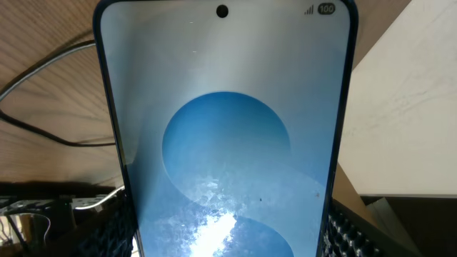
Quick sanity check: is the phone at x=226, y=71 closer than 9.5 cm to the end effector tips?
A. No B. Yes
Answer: B
